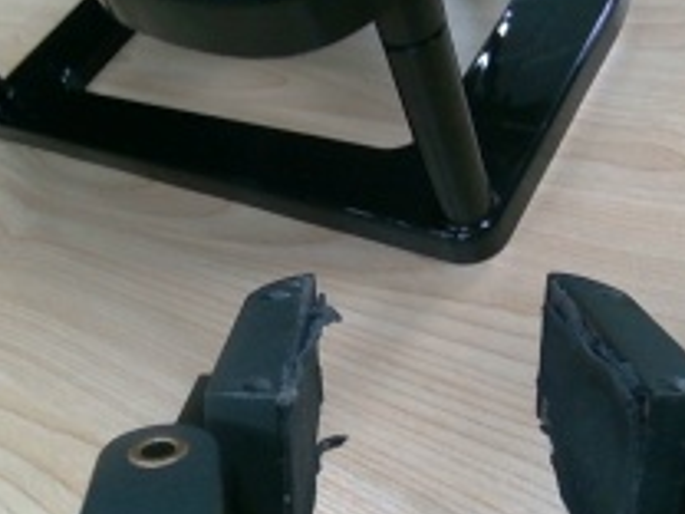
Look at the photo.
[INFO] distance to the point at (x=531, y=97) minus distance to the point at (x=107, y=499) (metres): 0.171
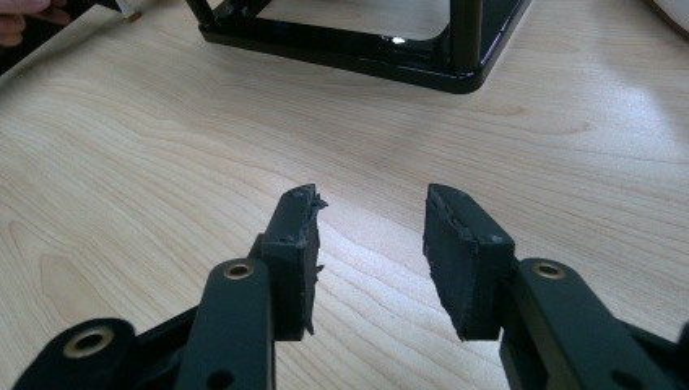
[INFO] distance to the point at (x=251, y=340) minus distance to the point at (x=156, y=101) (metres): -0.251
